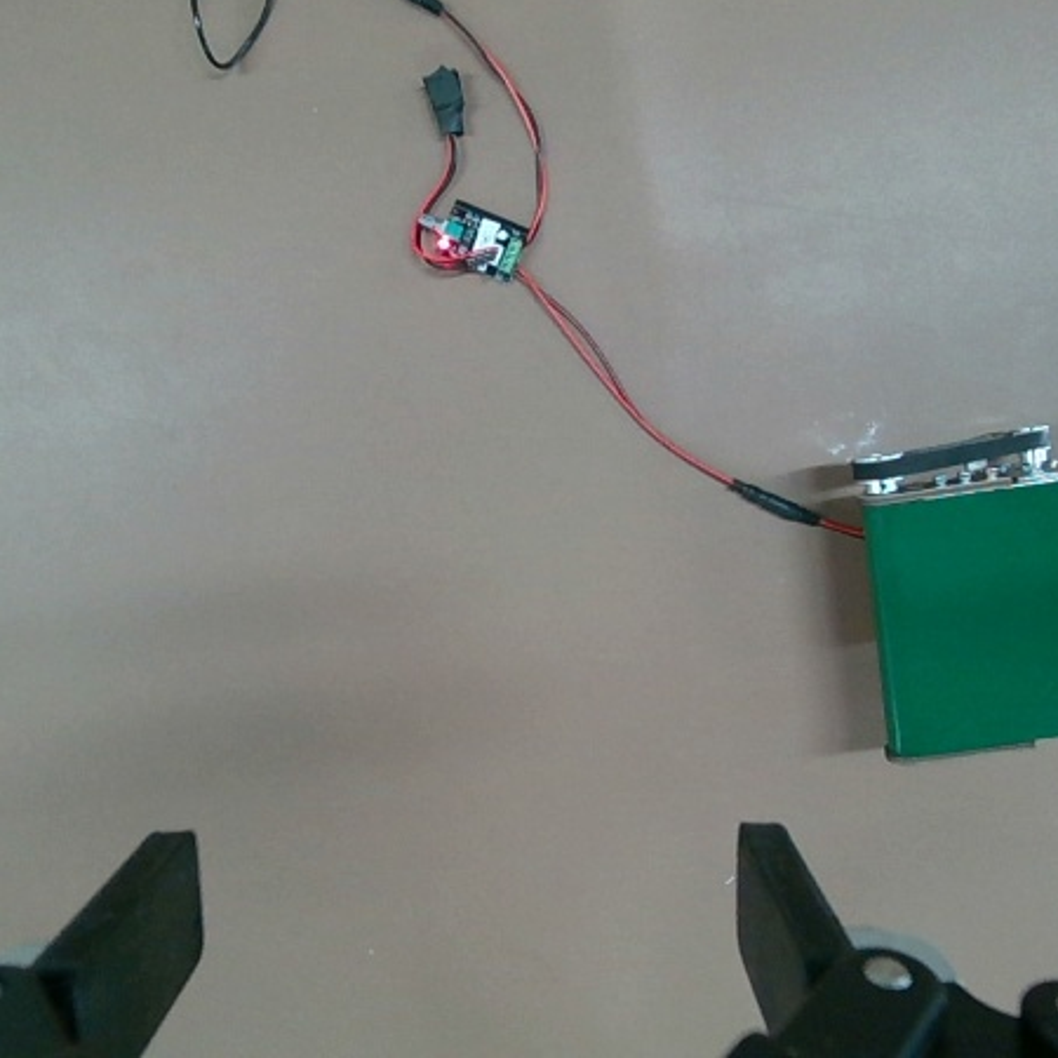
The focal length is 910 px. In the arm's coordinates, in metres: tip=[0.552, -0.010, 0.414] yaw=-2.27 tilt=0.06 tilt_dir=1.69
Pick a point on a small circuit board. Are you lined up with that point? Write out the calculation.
Small circuit board: pixel (485, 236)
Where the gripper would land: (545, 512)
Gap right in the picture ≈ -0.032 m
Gap up in the picture ≈ 0.170 m
Picture right, in the arm's axes = (cos(yaw), sin(yaw)) = (cos(-2.27), sin(-2.27)) = (-0.644, -0.765)
Picture up, in the arm's axes = (-sin(yaw), cos(yaw)) = (0.765, -0.644)
Move = gap right * picture right + gap up * picture up = -0.032 * (-0.644, -0.765) + 0.170 * (0.765, -0.644) = (0.151, -0.085) m
New position = tip + move = (0.552, -0.010) + (0.151, -0.085) = (0.703, -0.095) m
Length of the move = sqrt(0.151^2 + (-0.085)^2) = 0.173 m
Lined up (within 0.02 m)? 0.173 >= 0.02, so no
